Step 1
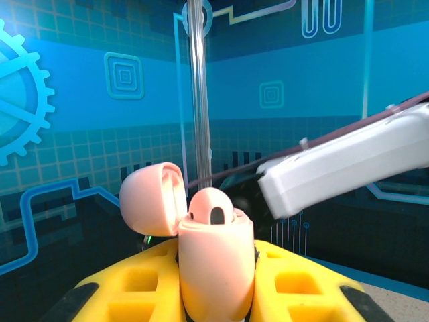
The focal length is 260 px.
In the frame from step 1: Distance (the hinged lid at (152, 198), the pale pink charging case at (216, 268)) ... 2.5 cm
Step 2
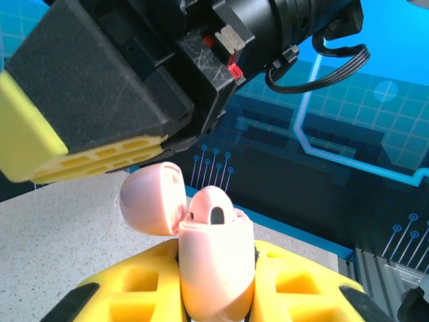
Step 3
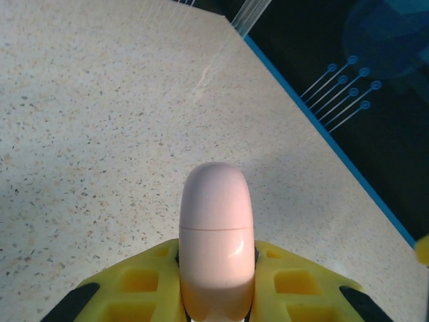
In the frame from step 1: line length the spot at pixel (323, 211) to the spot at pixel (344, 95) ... 31.8 cm
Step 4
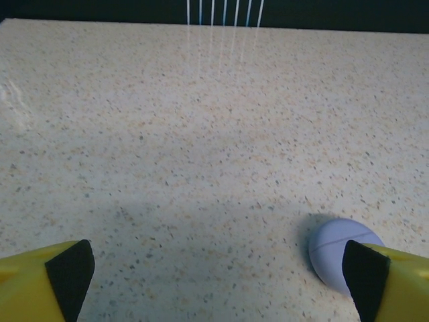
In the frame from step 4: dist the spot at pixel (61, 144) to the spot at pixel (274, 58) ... 27.8 cm
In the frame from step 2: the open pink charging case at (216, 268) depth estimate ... 5.9 cm
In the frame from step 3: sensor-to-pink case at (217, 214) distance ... 6.3 cm
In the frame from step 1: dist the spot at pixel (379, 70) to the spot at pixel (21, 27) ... 77.0 cm
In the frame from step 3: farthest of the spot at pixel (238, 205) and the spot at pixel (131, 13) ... The spot at pixel (131, 13)
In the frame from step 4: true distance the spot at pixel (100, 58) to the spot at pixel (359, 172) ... 32.0 cm
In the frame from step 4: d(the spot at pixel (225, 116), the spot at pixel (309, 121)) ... 8.6 cm
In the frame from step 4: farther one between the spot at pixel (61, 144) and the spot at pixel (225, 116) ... The spot at pixel (225, 116)
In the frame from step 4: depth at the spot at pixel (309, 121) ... 26.9 cm
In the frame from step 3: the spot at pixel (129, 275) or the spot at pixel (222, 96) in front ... The spot at pixel (129, 275)
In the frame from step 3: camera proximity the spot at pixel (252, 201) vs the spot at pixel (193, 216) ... The spot at pixel (193, 216)
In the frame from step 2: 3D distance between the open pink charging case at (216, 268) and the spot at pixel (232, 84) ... 6.1 cm
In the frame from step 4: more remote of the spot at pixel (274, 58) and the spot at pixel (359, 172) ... The spot at pixel (274, 58)
